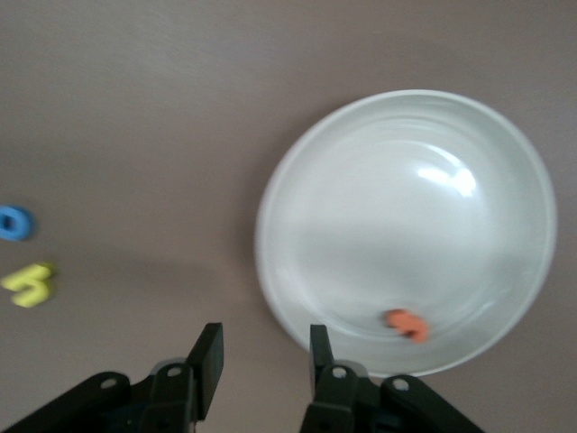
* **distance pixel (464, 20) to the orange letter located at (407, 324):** 21.5 centimeters.
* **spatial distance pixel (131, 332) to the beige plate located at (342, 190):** 19.5 centimeters.
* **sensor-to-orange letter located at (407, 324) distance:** 26.0 centimeters.
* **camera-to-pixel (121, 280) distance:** 26.1 centimeters.
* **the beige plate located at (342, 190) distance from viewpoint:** 24.4 centimeters.
